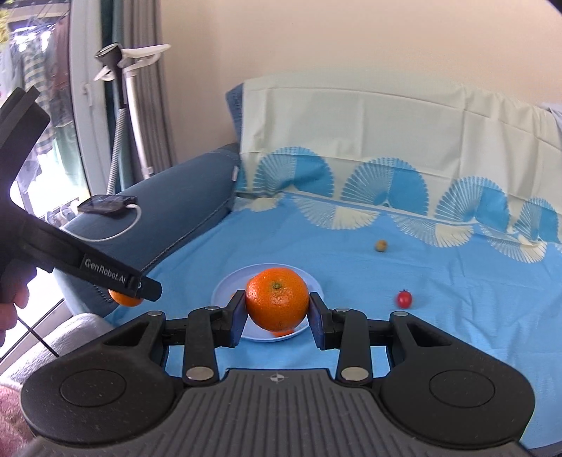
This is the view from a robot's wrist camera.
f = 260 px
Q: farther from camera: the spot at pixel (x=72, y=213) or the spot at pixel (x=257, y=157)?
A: The spot at pixel (x=72, y=213).
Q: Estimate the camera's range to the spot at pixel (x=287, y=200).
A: Approx. 80.9 cm.
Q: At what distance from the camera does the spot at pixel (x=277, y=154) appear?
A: Approx. 80.1 cm.
